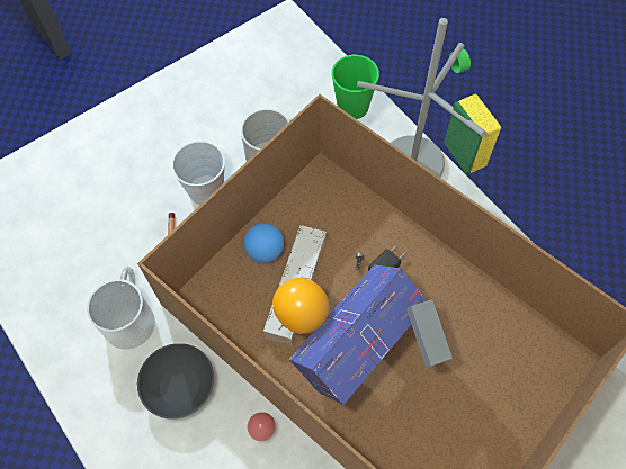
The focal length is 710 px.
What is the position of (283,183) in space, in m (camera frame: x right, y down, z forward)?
(-0.053, -0.090, 1.252)

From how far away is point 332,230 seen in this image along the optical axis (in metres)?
1.228

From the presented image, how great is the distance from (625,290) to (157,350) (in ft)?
4.534

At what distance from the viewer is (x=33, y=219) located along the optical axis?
124.6 cm

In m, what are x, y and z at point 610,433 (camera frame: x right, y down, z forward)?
(0.454, 0.304, 1.072)

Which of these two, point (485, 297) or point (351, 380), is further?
point (485, 297)

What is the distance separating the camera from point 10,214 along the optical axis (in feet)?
4.106

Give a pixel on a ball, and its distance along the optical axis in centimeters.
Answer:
(264,242), 114.8 centimeters

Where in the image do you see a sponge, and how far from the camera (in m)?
(467, 138), 1.030 m

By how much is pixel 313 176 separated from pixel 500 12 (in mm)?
1433

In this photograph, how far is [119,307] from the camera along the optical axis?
1.168 metres

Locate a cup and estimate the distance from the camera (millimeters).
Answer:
(349, 78), 1178 millimeters

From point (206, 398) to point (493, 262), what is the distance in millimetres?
501

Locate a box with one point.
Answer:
(358, 333)

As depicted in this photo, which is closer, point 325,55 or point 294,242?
point 294,242

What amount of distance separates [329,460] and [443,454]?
0.171m

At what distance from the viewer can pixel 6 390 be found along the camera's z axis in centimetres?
183.3

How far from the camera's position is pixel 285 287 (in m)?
1.011

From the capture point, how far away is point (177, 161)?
1202 millimetres

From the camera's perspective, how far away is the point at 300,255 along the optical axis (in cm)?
116.6

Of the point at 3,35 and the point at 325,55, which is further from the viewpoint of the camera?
the point at 3,35
